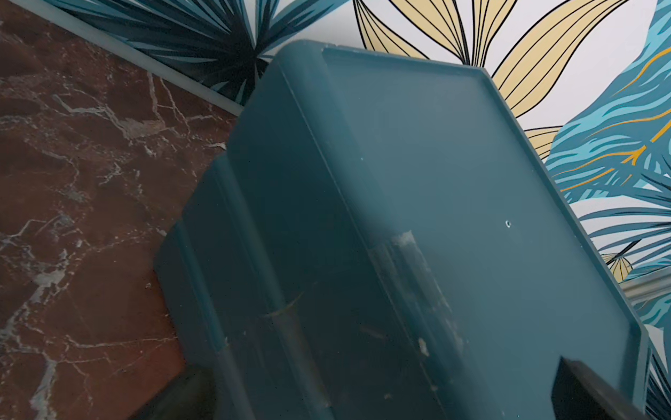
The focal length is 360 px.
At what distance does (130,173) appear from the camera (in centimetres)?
32.0

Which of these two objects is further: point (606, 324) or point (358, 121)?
point (606, 324)

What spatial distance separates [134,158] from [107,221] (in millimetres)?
57

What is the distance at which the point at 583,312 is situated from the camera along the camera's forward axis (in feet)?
0.611

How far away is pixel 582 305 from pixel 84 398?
29.8cm

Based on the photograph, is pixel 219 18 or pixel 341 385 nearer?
pixel 341 385

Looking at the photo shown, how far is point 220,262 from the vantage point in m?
0.210

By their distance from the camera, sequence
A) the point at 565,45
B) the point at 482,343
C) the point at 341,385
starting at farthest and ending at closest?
1. the point at 565,45
2. the point at 341,385
3. the point at 482,343

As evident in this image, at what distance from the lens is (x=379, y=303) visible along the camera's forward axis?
0.125 metres

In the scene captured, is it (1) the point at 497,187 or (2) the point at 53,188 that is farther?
(2) the point at 53,188

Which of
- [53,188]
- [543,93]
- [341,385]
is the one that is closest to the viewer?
[341,385]

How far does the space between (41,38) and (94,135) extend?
9.5cm

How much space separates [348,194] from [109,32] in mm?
380

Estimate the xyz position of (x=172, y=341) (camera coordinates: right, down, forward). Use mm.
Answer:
(-114, 86, 288)

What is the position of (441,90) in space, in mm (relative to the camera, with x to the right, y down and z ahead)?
(63, -66, 199)

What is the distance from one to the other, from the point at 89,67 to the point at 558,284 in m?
0.399

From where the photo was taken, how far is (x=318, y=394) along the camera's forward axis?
167 mm

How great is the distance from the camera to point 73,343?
10.22 inches

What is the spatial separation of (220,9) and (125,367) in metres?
0.290

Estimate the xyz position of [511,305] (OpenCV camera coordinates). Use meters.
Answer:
(0.077, 0.038, 0.150)

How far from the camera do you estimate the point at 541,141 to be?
1.460ft

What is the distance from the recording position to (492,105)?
237 millimetres

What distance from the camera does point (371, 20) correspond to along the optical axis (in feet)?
1.116
